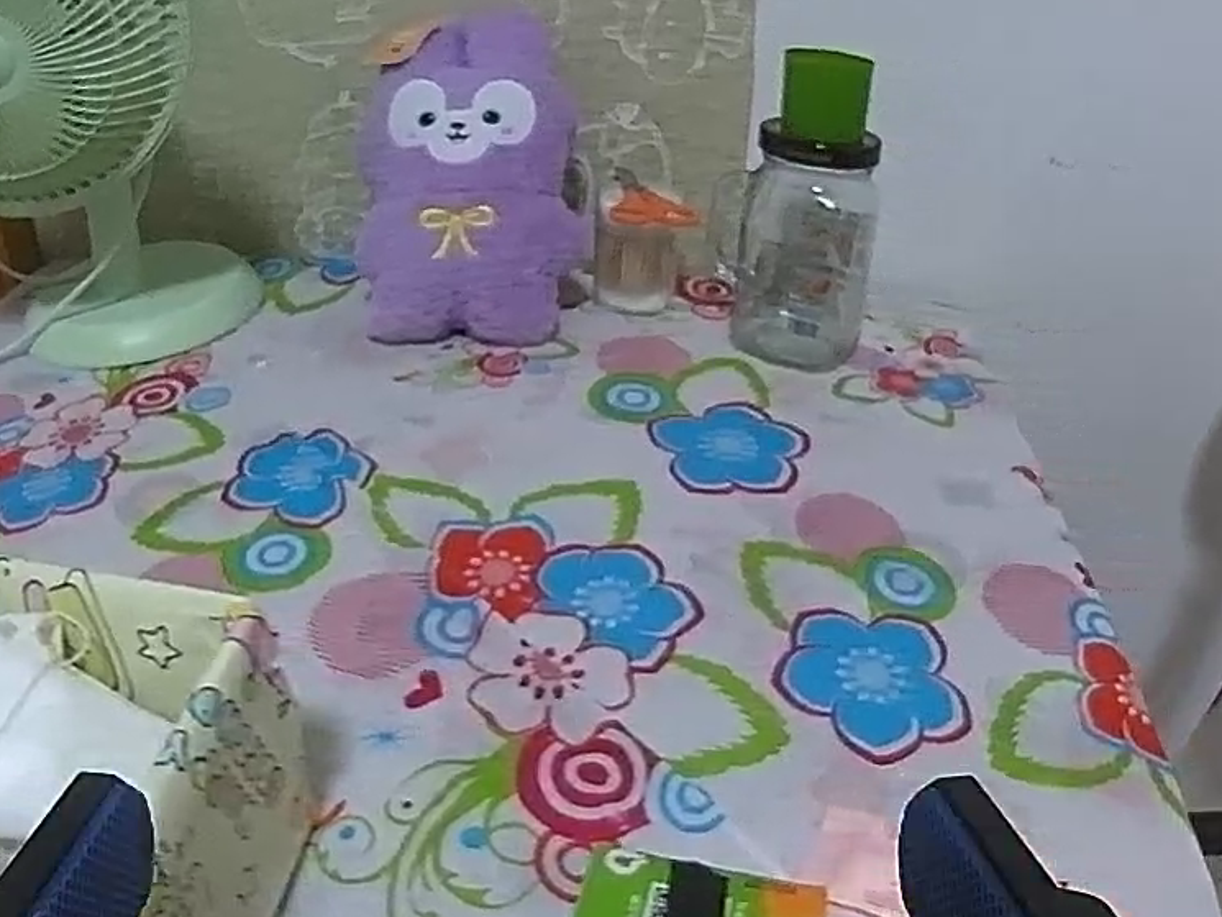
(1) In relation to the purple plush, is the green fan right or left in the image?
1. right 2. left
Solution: 2
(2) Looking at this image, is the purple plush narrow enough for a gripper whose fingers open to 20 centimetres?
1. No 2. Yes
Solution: 2
